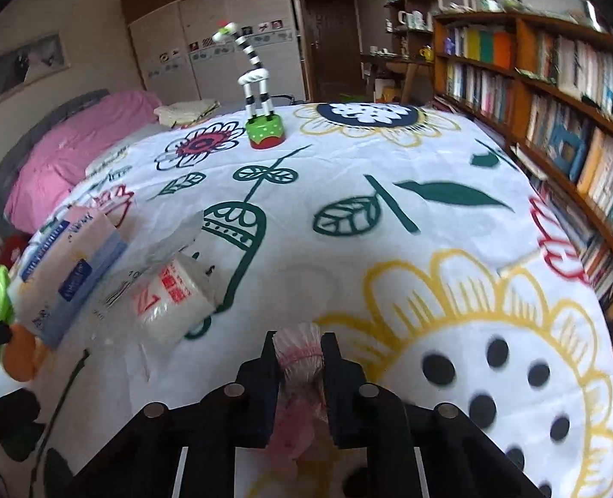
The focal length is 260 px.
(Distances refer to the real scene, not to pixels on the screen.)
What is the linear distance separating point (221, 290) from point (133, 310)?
59 mm

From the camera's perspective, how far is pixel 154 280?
0.402 feet

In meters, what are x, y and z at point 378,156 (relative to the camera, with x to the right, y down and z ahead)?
(0.074, -0.096, 0.254)

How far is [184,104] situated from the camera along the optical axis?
79.53 inches

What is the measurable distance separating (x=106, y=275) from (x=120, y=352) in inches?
3.45

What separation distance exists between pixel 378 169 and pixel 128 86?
398.2cm

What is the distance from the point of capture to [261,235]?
18.9 cm

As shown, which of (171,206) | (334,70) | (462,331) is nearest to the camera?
(462,331)

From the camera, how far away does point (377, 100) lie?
2.331 meters

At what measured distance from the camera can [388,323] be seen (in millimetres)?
131

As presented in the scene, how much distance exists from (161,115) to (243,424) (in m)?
2.503

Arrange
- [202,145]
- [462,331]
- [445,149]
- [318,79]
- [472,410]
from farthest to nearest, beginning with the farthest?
[318,79]
[202,145]
[445,149]
[462,331]
[472,410]

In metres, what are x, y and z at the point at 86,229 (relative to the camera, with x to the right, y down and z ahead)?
(-0.182, -0.021, 0.163)

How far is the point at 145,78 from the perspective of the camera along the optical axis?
271.0cm

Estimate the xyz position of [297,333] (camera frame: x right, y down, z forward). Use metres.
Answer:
(-0.004, 0.037, 0.112)

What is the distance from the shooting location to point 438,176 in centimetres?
22.3

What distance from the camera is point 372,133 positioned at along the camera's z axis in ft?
0.980

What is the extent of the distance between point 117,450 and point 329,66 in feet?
16.484

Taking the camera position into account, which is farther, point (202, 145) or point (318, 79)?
point (318, 79)

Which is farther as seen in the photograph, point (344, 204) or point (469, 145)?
point (469, 145)

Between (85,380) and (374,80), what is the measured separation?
2958 mm

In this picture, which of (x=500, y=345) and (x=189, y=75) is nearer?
(x=500, y=345)

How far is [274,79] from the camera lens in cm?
292.6
